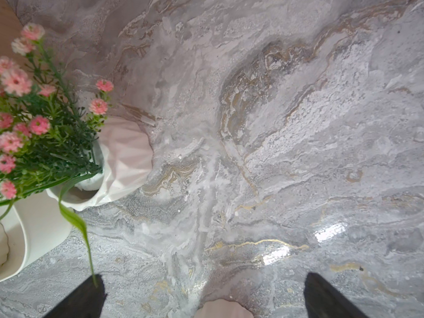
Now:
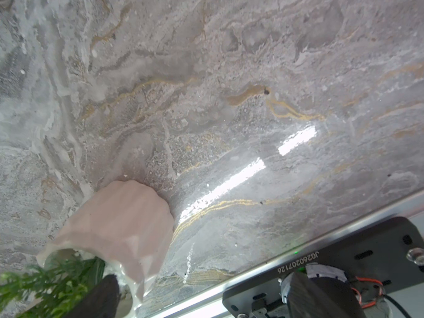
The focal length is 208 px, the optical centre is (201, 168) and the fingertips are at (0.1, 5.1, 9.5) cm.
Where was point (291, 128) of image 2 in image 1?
[378, 298]
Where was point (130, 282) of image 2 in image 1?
out of view
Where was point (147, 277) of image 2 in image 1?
out of view
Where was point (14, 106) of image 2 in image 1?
[161, 228]
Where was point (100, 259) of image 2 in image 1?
out of view
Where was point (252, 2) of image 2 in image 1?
[358, 215]
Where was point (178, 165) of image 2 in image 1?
[278, 300]
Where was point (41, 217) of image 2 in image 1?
[142, 309]
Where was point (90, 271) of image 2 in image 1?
out of view
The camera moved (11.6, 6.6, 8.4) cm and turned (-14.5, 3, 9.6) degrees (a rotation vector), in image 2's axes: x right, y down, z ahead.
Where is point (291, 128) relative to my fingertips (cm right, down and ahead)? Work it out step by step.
Same point in image 1: (378, 298)
Lens distortion: small, but non-square pixels can throw off triangulation
Estimated depth ~ 16.6 cm
Right of the camera ~ 7.2 cm
Down from the camera ~ -3.0 cm
From the fingertips = (right, down, depth) - fingertips = (7.2, -3.0, 16.6) - (0.1, 5.1, 9.5) = (7.1, -8.1, 7.1) cm
Would closing now pinch that exact spot? no
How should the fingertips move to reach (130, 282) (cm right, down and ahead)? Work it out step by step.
Same point in image 1: out of view, so can't triangulate
Estimated depth ~ 14.4 cm
Right of the camera ~ -4.9 cm
Down from the camera ~ 7.4 cm
From the fingertips = (right, down, depth) - fingertips = (-4.9, 7.4, 14.4) - (0.1, 5.1, 9.5) = (-5.0, 2.3, 4.9) cm
Would closing now pinch that exact spot? no
